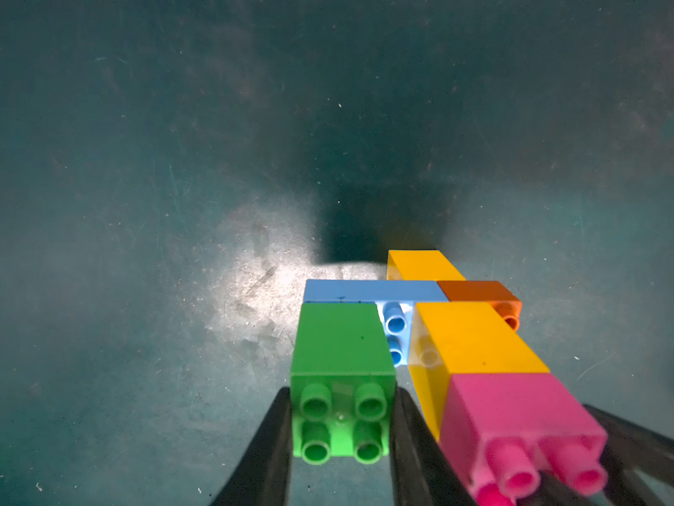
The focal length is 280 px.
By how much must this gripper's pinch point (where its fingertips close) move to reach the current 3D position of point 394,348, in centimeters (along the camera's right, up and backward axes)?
(2.3, 1.1, -2.4)

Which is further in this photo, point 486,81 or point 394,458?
point 486,81

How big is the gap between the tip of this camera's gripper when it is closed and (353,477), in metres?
0.184

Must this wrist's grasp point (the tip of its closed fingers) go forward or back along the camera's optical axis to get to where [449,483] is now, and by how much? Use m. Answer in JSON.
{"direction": "back", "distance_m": 0.037}

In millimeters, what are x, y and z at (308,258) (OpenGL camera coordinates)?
(-17, -3, -168)

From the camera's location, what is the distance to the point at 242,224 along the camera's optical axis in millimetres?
159

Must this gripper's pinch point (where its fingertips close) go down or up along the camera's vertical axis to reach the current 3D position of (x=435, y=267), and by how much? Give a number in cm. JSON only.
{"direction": "up", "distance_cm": 4.2}

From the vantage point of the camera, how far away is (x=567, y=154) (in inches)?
6.06

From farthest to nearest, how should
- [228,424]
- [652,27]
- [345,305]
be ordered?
[228,424], [652,27], [345,305]

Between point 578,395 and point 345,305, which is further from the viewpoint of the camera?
point 578,395

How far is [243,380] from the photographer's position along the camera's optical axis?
0.641 ft

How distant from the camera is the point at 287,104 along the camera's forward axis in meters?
0.140

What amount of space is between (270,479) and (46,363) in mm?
209

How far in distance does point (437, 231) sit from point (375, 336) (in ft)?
0.298

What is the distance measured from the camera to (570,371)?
20.6 centimetres

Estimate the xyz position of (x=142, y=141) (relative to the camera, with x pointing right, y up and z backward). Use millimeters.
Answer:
(-98, 53, -143)

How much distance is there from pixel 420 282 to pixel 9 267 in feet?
0.739

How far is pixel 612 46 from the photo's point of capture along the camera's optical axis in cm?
13.7

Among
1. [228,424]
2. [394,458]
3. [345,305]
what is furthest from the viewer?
[228,424]

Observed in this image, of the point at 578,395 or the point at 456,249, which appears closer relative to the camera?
the point at 456,249

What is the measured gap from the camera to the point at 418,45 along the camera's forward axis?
0.134 meters

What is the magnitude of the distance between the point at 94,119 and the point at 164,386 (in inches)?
6.11

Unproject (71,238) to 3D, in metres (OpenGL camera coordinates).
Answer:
(-0.147, 0.008, -0.158)

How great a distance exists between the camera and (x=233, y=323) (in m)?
0.180

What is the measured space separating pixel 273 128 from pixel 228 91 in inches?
1.02

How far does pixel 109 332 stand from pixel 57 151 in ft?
0.329

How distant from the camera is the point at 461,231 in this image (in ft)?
0.545
